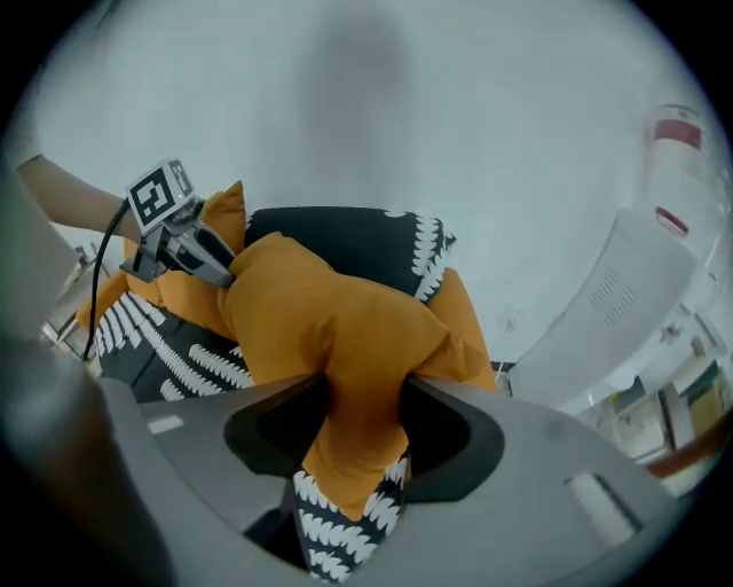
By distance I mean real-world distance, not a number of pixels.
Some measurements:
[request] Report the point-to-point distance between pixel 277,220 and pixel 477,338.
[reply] about 483 mm
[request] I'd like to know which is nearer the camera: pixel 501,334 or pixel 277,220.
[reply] pixel 277,220
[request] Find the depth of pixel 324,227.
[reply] about 366 mm
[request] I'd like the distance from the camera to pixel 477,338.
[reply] about 243 mm
